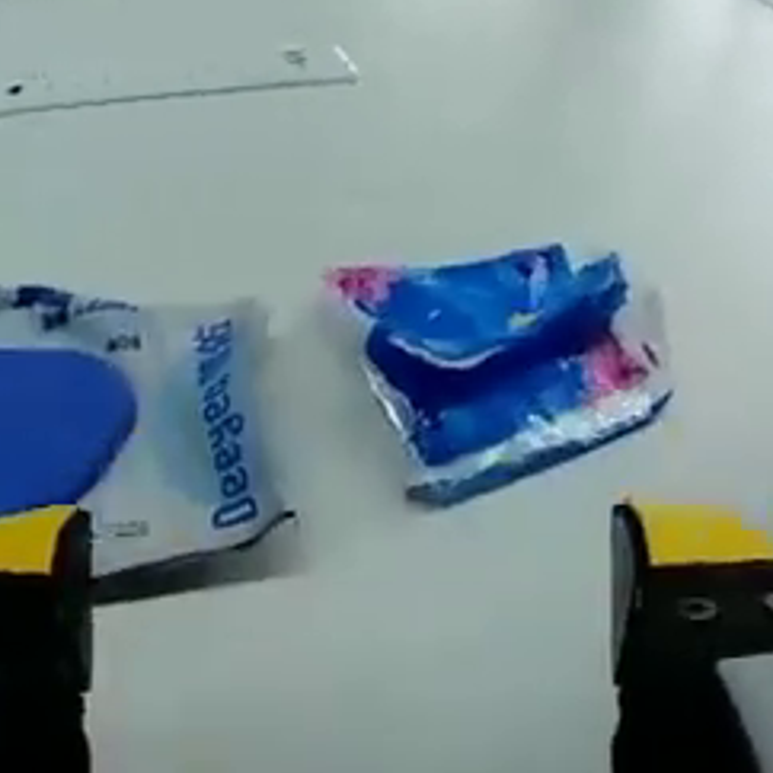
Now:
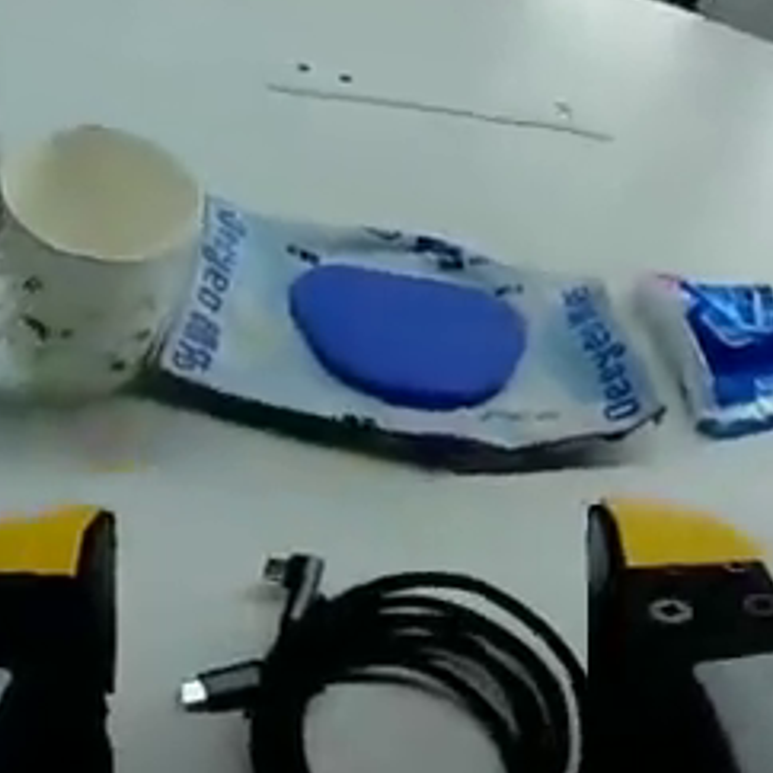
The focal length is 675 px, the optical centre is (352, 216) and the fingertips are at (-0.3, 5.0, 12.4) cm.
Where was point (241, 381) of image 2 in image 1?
out of view
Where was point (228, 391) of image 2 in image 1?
out of view
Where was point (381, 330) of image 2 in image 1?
out of view
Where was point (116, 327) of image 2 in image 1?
out of view
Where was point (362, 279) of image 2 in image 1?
out of view
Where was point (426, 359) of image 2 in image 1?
out of view
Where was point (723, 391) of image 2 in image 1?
[447, 436]
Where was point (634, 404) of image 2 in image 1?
[251, 504]
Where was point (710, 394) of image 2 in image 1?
[414, 450]
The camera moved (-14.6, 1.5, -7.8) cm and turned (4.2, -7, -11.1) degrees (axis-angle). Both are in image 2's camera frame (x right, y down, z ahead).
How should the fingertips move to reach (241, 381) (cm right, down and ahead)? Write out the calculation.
Same point in image 1: out of view, so can't triangulate
Estimated depth ≈ 24.6 cm
Right of the camera ≈ -4.2 cm
Down from the camera ≈ 6.2 cm
Offset = (right, down, depth) - fingertips = (-4.2, 6.2, 24.6) - (-0.3, 5.0, 12.4) = (-3.9, 1.2, 12.2) cm
If I closed now, would that point be between the fingertips? no
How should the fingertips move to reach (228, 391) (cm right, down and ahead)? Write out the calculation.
Same point in image 1: out of view, so can't triangulate
Estimated depth ≈ 24.0 cm
Right of the camera ≈ -4.6 cm
Down from the camera ≈ 6.4 cm
Offset = (right, down, depth) - fingertips = (-4.6, 6.4, 24.0) - (-0.3, 5.0, 12.4) = (-4.3, 1.4, 11.6) cm
If I closed now, would that point be between the fingertips? no
